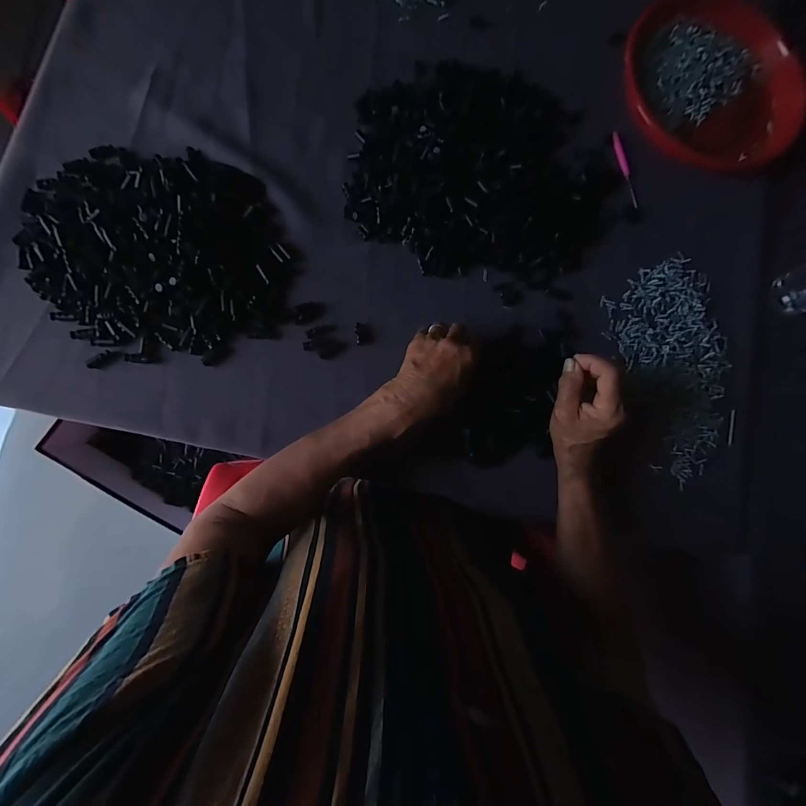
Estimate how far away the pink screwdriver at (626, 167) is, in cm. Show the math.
Edge pixels: (613, 132), (638, 210)
True span across the line of sight: about 10.5 cm
Apparent span = sqrt((638 - 613)^2 + (210 - 132)^2) = 82 px
Focal length: about 380 px
Depth = focal length * true span / apparent span = 380 * 10.5 / 82 = 48.7 cm
